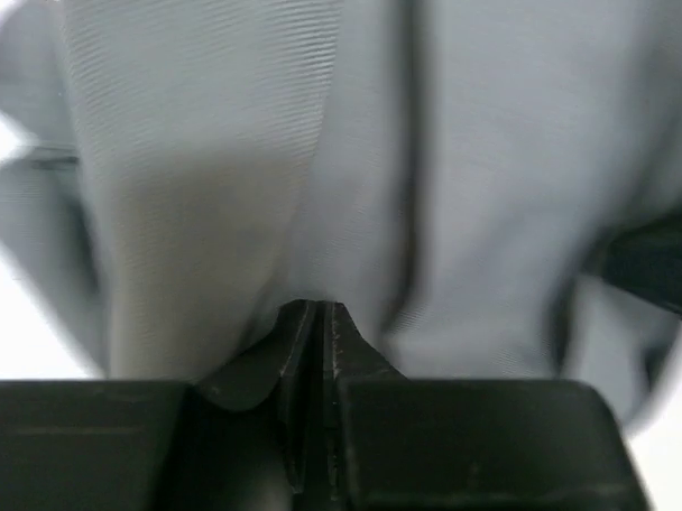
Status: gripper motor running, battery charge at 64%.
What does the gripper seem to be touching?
Grey fabric, it seems
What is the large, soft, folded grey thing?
It is a piece of fabric, possibly a garment.
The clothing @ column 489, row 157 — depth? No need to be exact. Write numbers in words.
Fifteen centimetres.
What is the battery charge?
The battery charge is 64%.
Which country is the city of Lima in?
Peru
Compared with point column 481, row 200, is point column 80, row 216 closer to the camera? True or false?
True.
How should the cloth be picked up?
Pinch a fold and lift gently
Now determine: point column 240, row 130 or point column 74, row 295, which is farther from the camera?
Point column 74, row 295.
